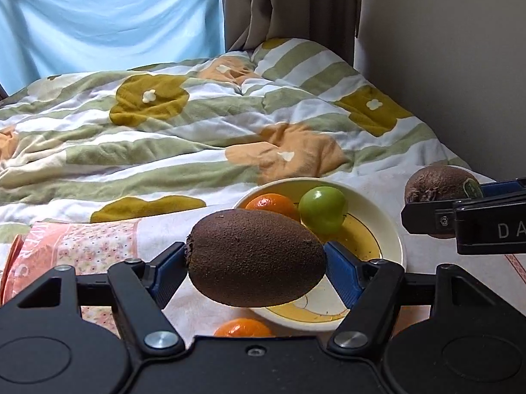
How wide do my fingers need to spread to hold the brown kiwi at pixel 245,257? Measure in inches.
2.3
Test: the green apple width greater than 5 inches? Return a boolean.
false
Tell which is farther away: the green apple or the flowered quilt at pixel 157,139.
flowered quilt
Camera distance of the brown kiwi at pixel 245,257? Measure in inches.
5.0
